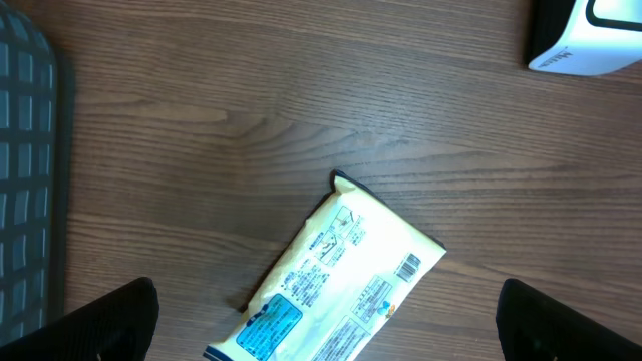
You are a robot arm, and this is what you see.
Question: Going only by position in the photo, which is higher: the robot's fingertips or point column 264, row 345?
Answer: the robot's fingertips

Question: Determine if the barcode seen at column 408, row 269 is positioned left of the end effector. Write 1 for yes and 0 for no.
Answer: 0

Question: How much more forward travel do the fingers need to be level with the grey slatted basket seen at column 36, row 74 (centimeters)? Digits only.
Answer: 19.5

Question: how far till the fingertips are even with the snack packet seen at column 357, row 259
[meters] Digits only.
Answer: 0.182

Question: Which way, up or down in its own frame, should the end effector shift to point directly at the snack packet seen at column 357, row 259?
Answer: down

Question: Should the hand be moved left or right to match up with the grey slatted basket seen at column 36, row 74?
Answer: left

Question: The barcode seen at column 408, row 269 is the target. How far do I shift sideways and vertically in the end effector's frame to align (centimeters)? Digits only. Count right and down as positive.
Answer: +8.2, +13.9

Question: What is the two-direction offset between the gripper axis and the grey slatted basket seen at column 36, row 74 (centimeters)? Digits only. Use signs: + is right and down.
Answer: -22.5, -3.6

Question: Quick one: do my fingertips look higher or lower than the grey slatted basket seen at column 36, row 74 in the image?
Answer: lower

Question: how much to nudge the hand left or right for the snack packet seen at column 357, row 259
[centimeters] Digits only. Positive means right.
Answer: +3.5

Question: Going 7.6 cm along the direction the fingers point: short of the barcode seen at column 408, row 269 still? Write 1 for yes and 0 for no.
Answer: 1

